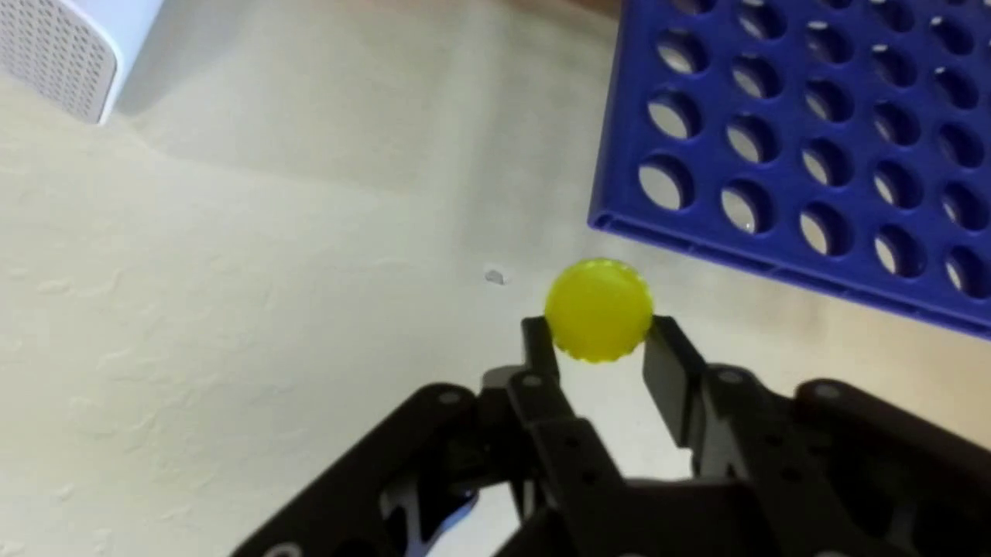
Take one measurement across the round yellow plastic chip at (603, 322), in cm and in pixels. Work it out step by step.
True span ≈ 2.9 cm
Edges: (582, 262), (617, 358)
Span in the image = √((617 − 582)² + (358 − 262)²) = 102 px
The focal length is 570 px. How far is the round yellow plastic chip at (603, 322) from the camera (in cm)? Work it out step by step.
Distance from the camera = focal length × true span / span in the image = 570 × 2.9 / 102 = 16.2 cm
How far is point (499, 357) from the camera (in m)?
0.348
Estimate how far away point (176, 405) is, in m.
0.293
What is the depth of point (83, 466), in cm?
27.5
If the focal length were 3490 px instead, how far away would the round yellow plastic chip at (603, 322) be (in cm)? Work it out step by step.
Distance from the camera = focal length × true span / span in the image = 3490 × 2.9 / 102 = 99.2 cm
